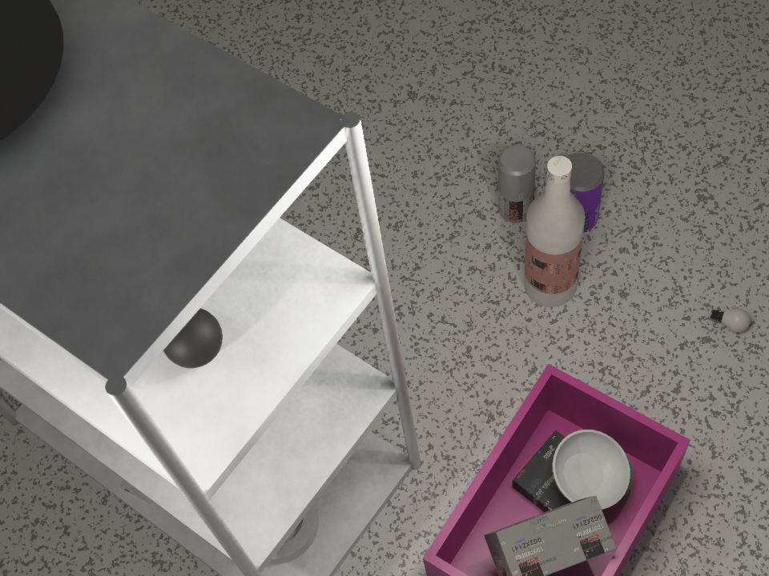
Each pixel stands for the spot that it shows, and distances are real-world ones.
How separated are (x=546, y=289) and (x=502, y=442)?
271mm

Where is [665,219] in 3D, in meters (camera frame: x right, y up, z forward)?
(0.417, 0.102, 1.708)

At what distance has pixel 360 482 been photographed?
60.38 inches

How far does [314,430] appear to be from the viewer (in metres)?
1.30

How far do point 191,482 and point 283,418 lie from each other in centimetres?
35.8

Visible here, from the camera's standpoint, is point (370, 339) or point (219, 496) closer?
point (219, 496)

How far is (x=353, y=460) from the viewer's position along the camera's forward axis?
1.55 meters

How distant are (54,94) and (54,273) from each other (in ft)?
0.55

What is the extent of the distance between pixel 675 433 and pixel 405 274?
1.565 ft

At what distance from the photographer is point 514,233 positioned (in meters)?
1.72

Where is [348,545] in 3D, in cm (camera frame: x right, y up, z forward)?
(-4.6, -33.5, 149.4)

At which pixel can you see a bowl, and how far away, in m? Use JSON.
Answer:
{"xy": [591, 467], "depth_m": 1.478}

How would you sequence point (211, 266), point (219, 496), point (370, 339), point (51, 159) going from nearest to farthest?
point (211, 266), point (51, 159), point (219, 496), point (370, 339)

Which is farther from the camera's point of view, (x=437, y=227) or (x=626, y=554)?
(x=437, y=227)

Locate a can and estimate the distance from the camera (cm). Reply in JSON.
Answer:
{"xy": [516, 182], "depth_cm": 162.8}

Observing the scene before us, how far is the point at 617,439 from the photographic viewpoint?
1519mm

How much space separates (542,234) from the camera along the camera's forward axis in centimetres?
149.3

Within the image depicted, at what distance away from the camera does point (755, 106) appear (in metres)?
1.79

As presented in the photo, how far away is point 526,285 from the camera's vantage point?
1649 millimetres
